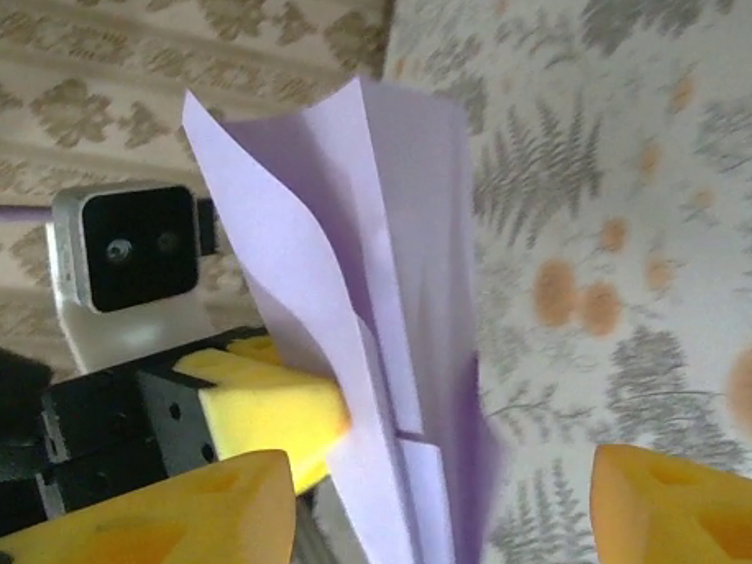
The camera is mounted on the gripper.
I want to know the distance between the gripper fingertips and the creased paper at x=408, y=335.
Something like 7.3cm.

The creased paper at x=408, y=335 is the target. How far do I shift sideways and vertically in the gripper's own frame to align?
Shift 0.8cm to the left and 2.2cm down.

